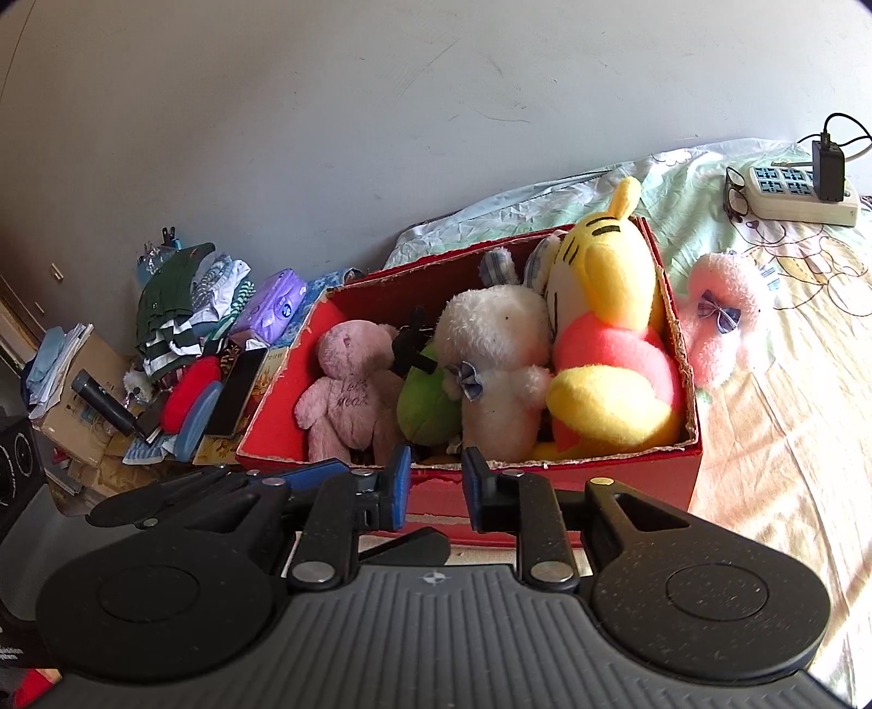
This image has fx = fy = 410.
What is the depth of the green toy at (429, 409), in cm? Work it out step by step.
Actual span ≈ 5.2 cm
Edge pixels: (429, 374), (429, 445)
Span in pixels = 445 - 374 = 71 px
Distance = focal length * actual span / span in pixels = 410 * 5.2 / 71 = 30.0 cm
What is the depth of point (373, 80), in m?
0.566
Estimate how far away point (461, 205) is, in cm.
71.7
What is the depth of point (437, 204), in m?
0.725
